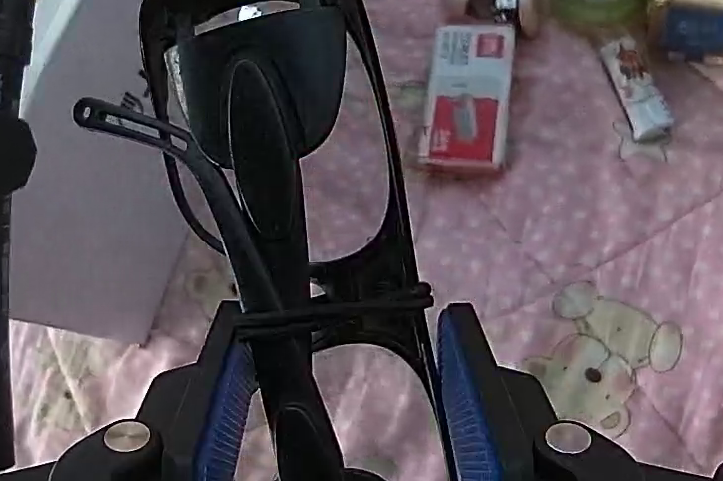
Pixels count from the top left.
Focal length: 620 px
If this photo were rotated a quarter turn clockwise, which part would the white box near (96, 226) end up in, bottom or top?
top
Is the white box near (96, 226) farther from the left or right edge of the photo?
right
